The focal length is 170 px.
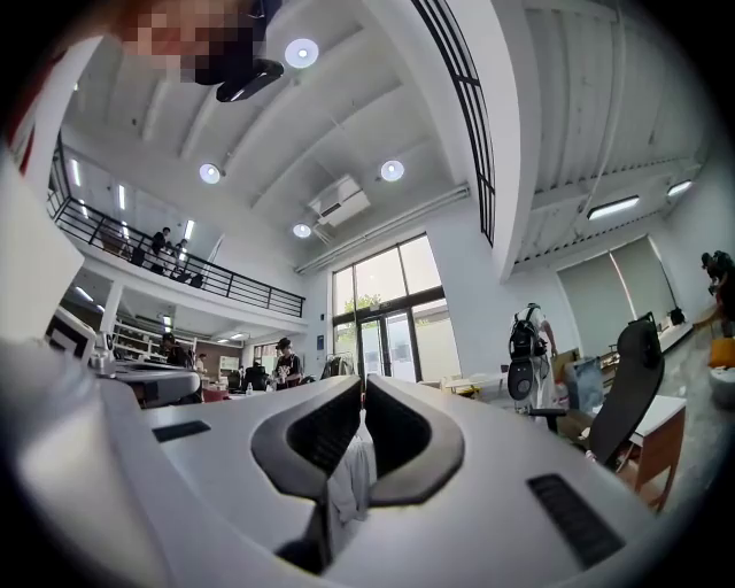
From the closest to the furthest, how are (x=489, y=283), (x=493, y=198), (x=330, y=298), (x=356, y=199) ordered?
1. (x=493, y=198)
2. (x=489, y=283)
3. (x=356, y=199)
4. (x=330, y=298)

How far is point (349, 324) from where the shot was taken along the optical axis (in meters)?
5.322

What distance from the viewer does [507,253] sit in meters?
2.192

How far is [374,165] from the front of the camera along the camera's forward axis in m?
4.246

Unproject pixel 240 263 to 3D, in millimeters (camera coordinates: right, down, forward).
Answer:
(-4058, -906, 4802)

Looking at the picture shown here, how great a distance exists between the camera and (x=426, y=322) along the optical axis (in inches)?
162.10

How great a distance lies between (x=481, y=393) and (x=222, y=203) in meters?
8.628

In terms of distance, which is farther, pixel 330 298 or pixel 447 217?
pixel 330 298

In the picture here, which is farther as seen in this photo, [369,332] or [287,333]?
[287,333]

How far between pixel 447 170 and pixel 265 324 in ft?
22.498

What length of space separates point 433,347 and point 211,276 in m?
6.338

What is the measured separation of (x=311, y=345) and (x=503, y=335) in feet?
17.770

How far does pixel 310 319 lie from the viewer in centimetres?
595.1

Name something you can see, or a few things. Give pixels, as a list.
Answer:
- white garment (351, 477)

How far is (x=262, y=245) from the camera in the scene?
5544 millimetres

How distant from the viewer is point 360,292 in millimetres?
5479

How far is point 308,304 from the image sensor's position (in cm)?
624.3

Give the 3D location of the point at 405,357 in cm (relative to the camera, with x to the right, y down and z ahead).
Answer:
(97.6, 165.9, 413.1)
